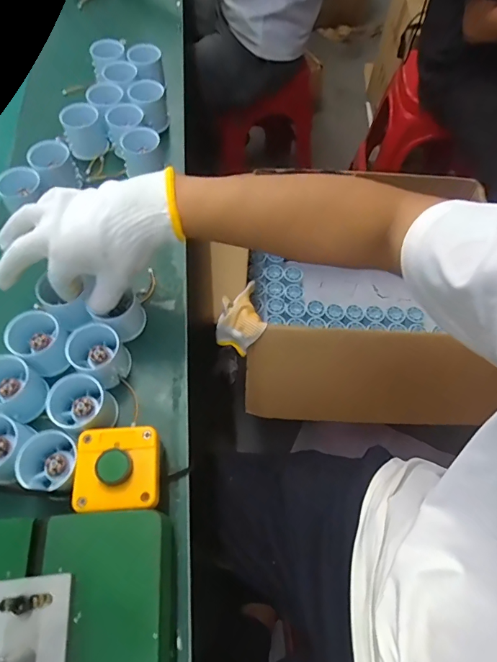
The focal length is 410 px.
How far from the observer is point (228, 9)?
1059mm

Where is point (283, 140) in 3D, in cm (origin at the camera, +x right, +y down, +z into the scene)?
(15.0, -82.0, 176.6)

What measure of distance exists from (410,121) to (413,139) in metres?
0.06

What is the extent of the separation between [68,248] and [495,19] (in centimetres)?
105.1

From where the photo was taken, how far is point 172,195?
0.35 meters

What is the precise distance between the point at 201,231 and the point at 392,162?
1331mm

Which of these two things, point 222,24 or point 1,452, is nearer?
point 1,452

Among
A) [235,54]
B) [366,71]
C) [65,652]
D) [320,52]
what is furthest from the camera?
[320,52]

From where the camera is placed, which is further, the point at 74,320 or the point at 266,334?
the point at 266,334

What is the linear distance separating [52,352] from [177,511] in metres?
0.21

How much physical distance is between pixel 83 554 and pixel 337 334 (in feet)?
1.87

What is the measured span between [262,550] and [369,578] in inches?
6.34

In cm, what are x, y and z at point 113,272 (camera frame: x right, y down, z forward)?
(-12.2, -5.3, 37.2)

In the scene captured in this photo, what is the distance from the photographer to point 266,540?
560mm

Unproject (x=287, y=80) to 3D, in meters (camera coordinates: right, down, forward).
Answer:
(0.111, -0.707, 1.160)

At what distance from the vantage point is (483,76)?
1007mm

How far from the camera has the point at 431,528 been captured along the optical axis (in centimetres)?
38.8

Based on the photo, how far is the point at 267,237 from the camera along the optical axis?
396mm

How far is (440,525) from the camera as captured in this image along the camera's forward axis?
1.247 feet

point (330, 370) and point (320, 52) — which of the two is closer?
point (330, 370)

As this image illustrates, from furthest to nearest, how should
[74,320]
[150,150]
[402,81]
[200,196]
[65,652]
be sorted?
[402,81]
[150,150]
[74,320]
[200,196]
[65,652]

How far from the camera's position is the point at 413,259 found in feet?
1.11

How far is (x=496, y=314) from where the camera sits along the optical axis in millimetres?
279
